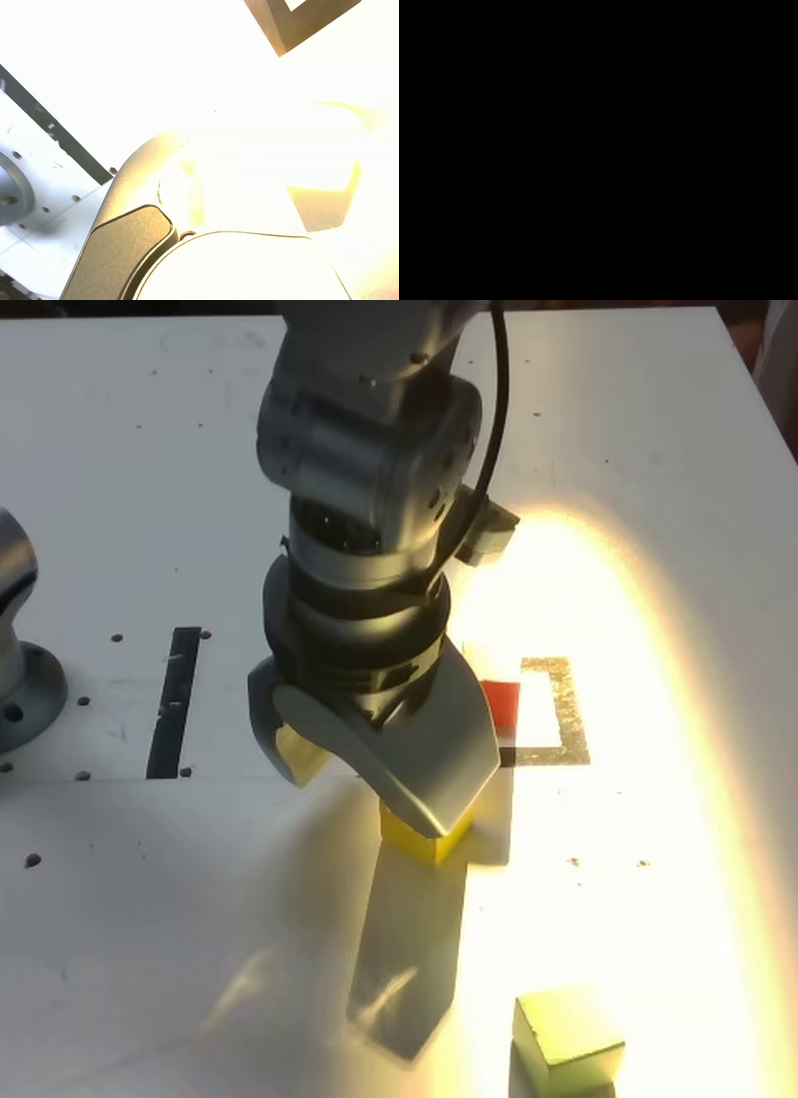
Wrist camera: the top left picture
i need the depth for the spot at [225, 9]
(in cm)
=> 14.2 centimeters
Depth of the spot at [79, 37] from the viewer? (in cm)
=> 16.8 centimeters
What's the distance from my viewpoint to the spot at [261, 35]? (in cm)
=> 14.4 centimeters
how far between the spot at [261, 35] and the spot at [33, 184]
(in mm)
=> 259 millimeters
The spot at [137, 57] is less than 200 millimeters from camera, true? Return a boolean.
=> True
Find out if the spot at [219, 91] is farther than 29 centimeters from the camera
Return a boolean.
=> False
